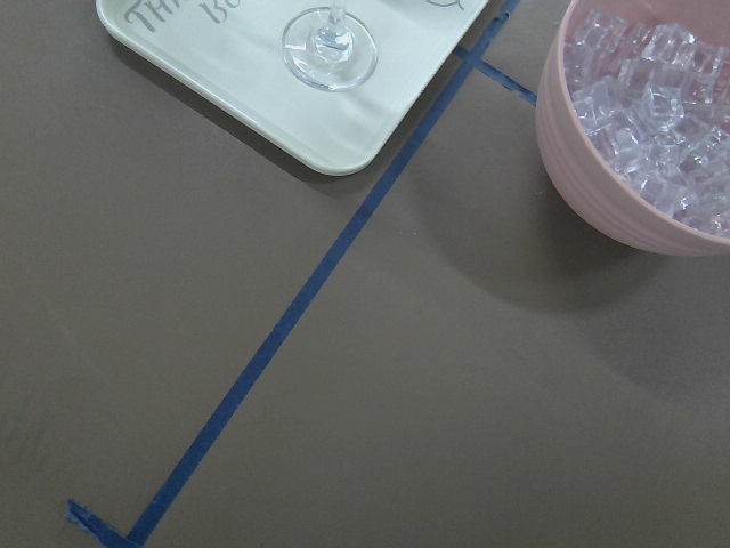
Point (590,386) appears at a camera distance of 14 inches.
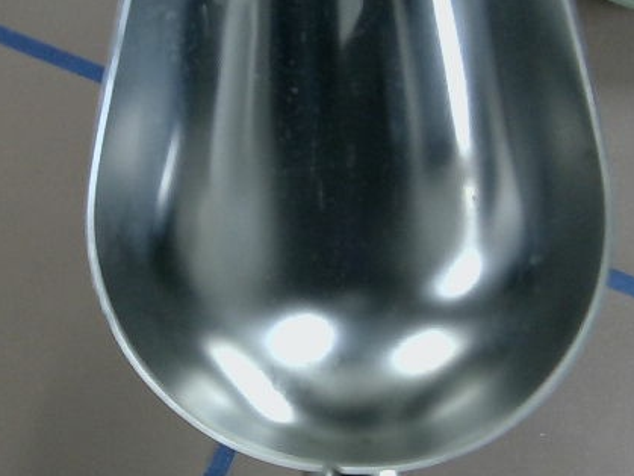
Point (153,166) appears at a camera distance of 5 inches.
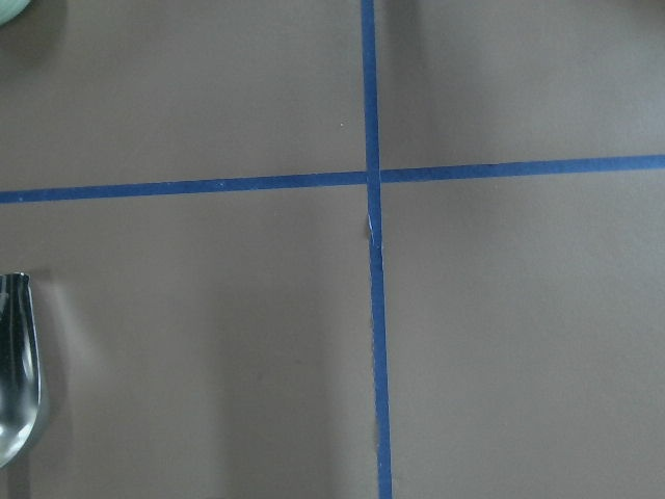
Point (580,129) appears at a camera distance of 14 inches.
